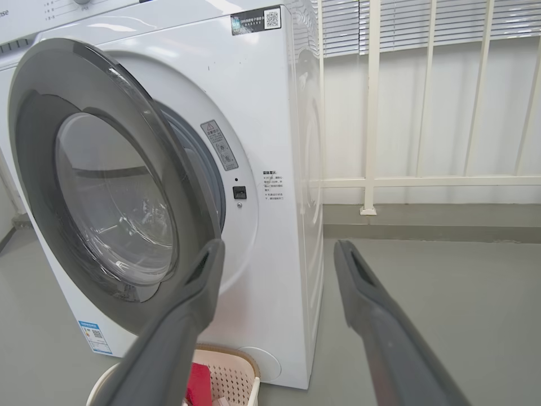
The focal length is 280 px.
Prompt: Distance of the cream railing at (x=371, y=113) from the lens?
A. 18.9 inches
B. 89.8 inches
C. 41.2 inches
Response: C

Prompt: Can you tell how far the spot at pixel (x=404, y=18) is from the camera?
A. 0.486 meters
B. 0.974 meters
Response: B

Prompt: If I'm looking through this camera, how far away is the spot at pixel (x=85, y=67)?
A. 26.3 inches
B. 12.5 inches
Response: B

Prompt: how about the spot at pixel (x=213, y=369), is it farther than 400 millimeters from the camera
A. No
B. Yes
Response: B

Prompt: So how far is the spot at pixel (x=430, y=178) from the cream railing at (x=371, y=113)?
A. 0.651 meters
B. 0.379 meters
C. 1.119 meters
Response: B

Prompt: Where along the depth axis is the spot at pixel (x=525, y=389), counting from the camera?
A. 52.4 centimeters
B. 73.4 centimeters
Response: A

